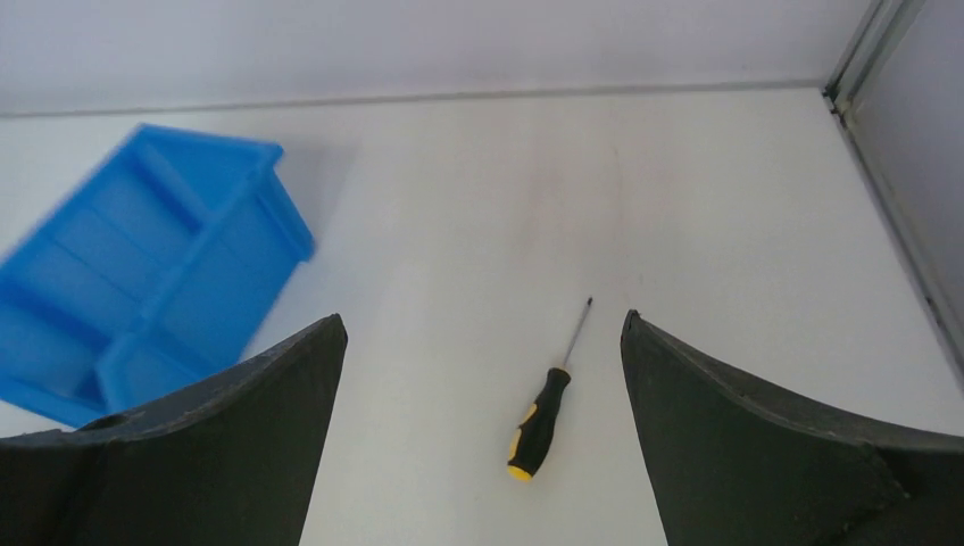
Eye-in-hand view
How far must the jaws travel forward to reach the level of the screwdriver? 3.8 centimetres
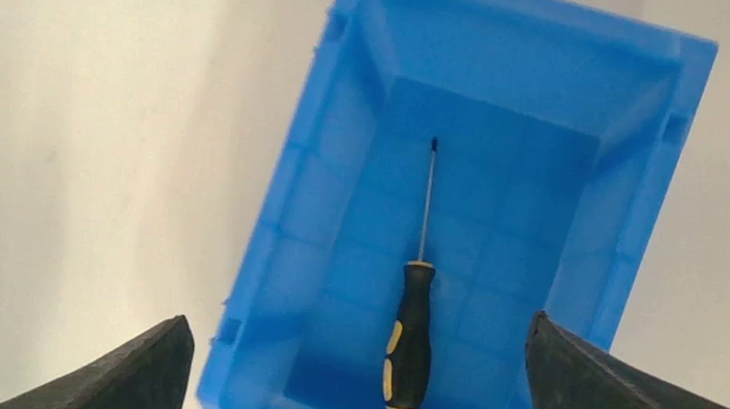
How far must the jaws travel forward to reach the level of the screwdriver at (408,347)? 9.0 centimetres
